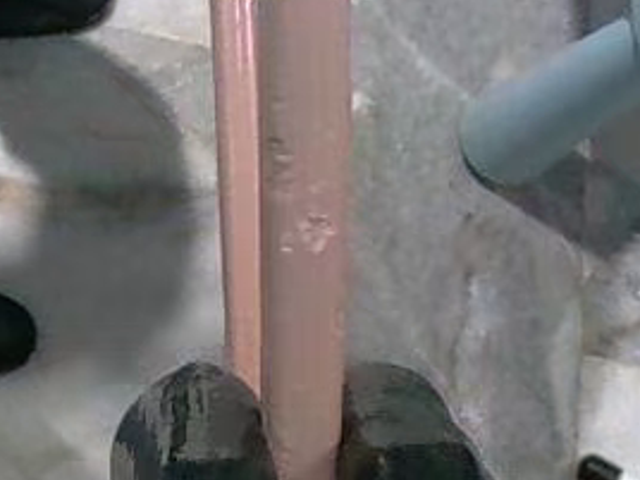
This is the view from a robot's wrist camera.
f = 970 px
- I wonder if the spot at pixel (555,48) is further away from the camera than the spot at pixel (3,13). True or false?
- True.
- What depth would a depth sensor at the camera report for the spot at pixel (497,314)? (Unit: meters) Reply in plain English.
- Estimated at 0.844 meters.
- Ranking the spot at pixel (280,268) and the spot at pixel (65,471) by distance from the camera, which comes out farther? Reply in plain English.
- That's the spot at pixel (65,471).
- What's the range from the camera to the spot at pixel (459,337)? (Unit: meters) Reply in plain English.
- It's roughly 0.835 meters from the lens.
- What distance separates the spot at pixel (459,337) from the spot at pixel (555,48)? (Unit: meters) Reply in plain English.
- Somewhere around 0.265 meters.
